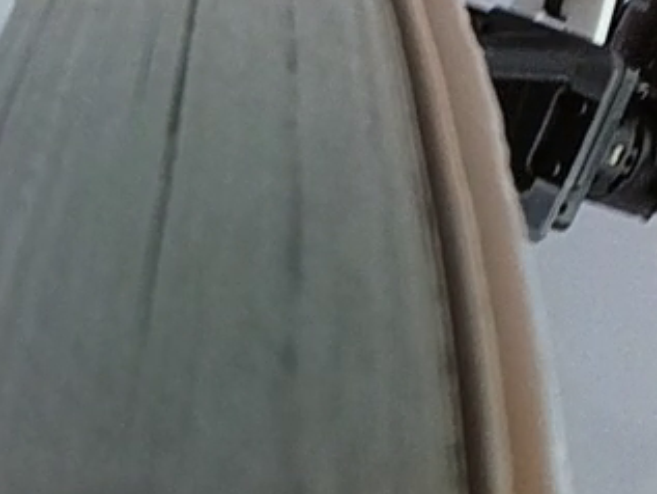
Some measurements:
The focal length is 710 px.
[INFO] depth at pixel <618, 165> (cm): 27.3
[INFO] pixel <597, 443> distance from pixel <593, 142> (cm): 52.5
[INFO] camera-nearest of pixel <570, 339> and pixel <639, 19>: pixel <639, 19>
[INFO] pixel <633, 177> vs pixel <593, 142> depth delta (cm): 7.0
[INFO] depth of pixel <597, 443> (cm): 65.1
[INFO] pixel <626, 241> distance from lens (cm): 64.8
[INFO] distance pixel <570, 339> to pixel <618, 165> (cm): 42.7
